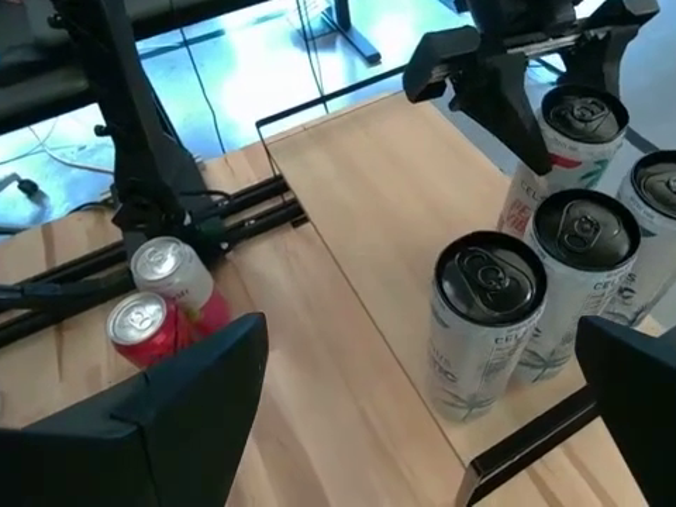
Suppose the red can at (148, 326) is pushed on its right side, camera view. Does it slide toward the tall silver printed beverage can at (489, 282)? No.
Suppose a sheet of paper hides the photo's right half. Would most of the tall silver printed beverage can at (489, 282) be hidden? Yes.
If the red can at (148, 326) were moved to exactly where the tall silver printed beverage can at (489, 282) is, would it look smaller in the photo? No.
If a robot cleared objects in order of distance from the camera, farthest first, would the tall silver printed beverage can at (489, 282) be cleared before the red can at (148, 326)? No.
